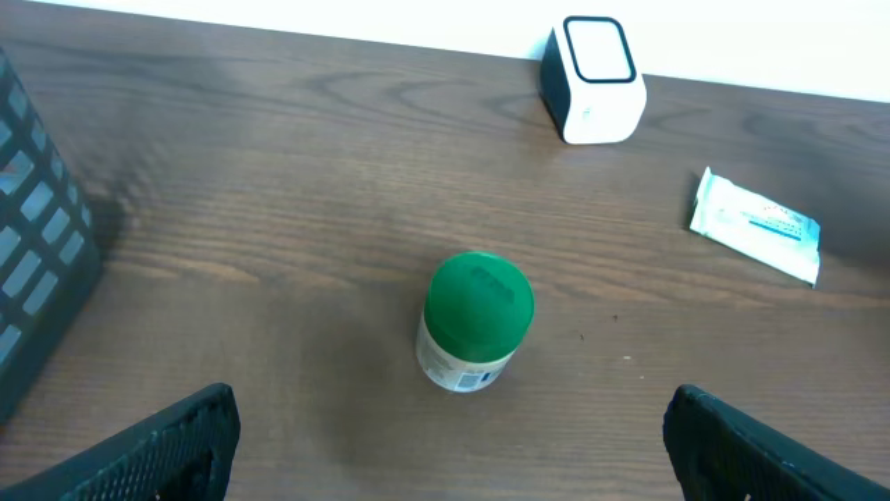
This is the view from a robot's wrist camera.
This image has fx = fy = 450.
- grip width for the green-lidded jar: 60 millimeters
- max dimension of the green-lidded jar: 99 millimeters
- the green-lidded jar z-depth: 265 millimeters
